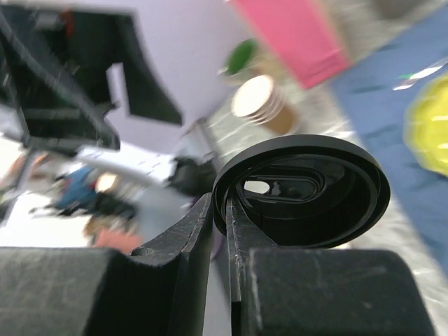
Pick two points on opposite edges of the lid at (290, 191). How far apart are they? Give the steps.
Real size ≈ 8.8 cm
Edges: (213, 191), (390, 191)
Size in the image = 390 − 213 = 177 px
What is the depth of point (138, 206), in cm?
99.3
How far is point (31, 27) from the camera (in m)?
0.192
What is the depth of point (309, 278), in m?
0.031
